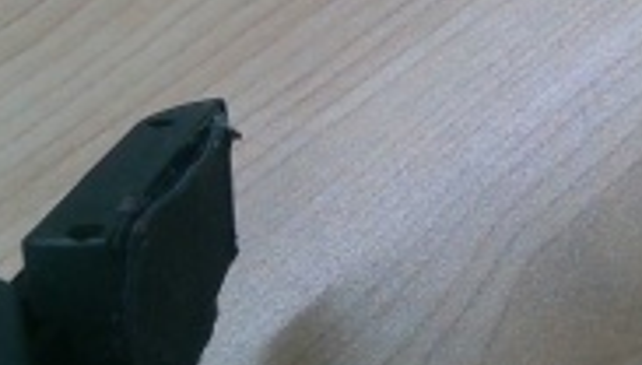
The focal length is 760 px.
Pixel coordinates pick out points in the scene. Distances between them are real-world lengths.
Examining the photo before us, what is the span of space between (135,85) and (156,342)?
8.0cm

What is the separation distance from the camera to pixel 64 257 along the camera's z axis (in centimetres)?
7.0

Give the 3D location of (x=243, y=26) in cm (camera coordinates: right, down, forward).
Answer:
(-1.5, -3.1, 15.1)

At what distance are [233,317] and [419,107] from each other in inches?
1.88

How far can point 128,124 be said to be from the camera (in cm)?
14.4

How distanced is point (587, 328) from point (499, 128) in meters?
0.037

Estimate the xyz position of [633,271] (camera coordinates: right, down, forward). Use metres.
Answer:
(0.048, 0.014, 0.114)

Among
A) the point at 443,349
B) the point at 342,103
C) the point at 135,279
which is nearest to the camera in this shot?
the point at 135,279

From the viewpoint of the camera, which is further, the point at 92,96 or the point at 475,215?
the point at 92,96

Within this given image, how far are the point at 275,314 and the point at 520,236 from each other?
40 millimetres

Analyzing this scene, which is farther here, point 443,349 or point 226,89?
point 226,89

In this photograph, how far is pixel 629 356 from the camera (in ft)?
0.355

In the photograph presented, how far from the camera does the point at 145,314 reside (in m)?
0.075

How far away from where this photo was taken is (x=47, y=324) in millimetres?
72

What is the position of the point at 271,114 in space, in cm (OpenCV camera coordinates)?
(-0.9, -1.3, 14.0)

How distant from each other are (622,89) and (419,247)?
46 mm

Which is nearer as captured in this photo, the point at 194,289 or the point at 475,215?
the point at 194,289

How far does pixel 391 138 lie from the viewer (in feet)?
0.436

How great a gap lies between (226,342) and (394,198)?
1.36 inches

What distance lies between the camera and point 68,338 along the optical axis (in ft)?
0.237

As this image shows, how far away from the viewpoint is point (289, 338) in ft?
0.390

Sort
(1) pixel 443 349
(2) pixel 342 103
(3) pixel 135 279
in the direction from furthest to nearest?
(2) pixel 342 103 > (1) pixel 443 349 > (3) pixel 135 279

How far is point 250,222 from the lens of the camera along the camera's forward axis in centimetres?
13.0
